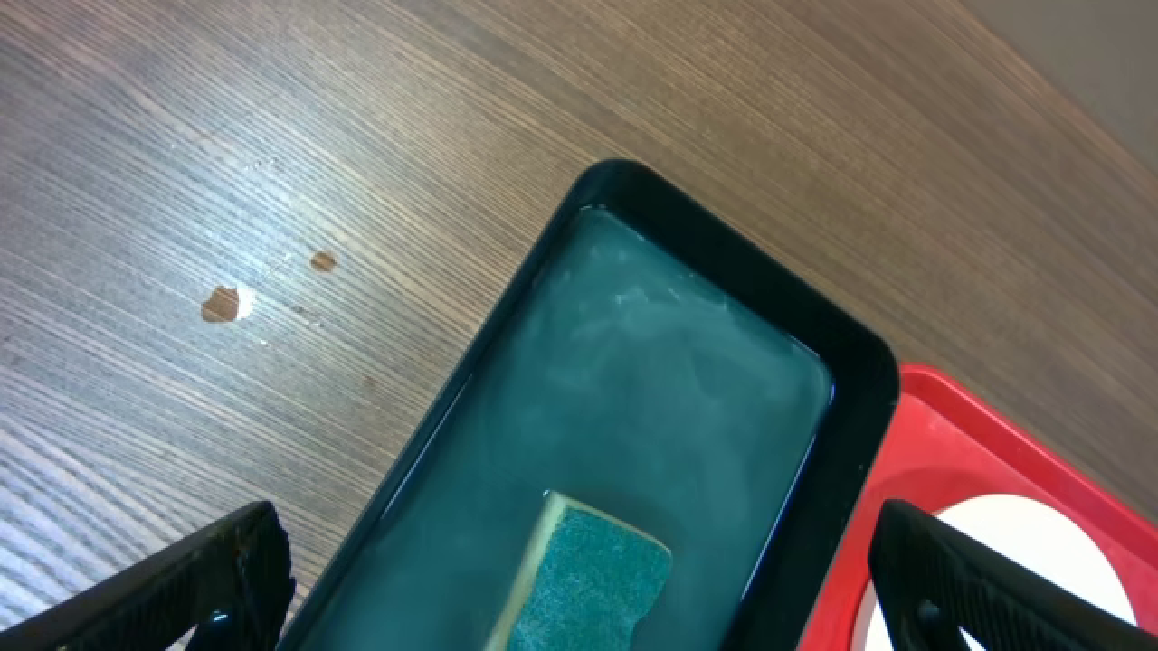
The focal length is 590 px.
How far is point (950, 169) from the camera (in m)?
0.368
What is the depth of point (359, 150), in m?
0.269
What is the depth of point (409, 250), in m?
0.268
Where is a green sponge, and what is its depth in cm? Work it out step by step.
Location: (597, 566)
Edge pixels: (519, 570), (639, 620)
Size in pixels = sqrt((639 - 519)^2 + (620 - 570)^2) = 130 px
Actual size: about 5.4 cm
Distance from the camera = focal length * actual size / size in pixels = 590 * 5.4 / 130 = 24.5 cm
